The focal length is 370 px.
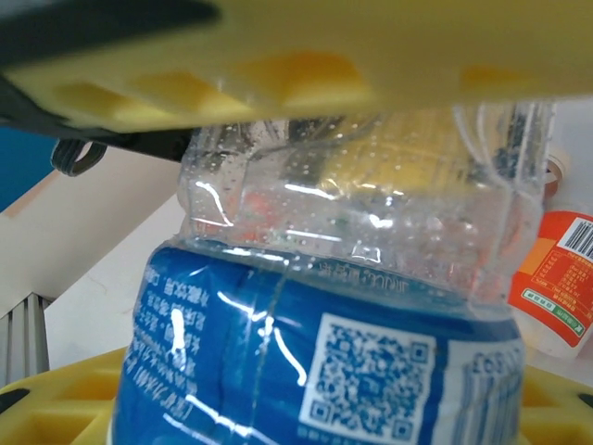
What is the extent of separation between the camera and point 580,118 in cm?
34.4

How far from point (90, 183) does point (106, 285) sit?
0.17 m

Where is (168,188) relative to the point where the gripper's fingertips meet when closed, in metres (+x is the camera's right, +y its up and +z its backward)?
(-0.229, 0.095, -0.559)

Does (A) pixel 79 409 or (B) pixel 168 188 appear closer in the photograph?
(A) pixel 79 409

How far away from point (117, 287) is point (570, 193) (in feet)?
1.74

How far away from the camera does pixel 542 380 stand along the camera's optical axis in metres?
0.07

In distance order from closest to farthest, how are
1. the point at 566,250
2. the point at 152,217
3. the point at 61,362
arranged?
the point at 566,250 → the point at 61,362 → the point at 152,217

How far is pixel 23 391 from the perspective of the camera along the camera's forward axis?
6.3 cm

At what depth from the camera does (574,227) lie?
222 mm

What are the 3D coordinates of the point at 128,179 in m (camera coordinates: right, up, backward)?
(-0.278, 0.072, -0.605)

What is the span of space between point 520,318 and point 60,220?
2.050 ft

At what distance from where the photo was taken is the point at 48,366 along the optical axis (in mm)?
465

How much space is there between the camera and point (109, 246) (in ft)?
2.10

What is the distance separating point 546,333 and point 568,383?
17.6 cm

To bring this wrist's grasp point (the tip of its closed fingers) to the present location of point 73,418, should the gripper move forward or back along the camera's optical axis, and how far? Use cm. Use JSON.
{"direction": "back", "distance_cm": 3.5}

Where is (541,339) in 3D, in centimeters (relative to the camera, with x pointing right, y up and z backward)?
(14.9, -7.1, -21.8)

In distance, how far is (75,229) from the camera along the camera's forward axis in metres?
0.59

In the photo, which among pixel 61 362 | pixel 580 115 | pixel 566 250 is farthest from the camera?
pixel 61 362

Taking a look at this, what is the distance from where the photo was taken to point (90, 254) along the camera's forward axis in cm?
62.6

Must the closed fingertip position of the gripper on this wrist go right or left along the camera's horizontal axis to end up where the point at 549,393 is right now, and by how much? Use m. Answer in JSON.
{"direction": "right", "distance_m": 0.043}

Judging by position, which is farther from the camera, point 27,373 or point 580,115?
point 27,373

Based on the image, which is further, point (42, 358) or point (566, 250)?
point (42, 358)

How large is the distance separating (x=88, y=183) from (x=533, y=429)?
638 millimetres

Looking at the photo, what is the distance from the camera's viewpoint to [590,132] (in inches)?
12.98

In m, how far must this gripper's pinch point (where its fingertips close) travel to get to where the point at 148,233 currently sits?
0.51

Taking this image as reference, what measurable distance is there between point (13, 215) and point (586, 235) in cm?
67.4

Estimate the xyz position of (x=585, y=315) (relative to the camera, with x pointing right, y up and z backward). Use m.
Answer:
(0.165, -0.053, -0.205)
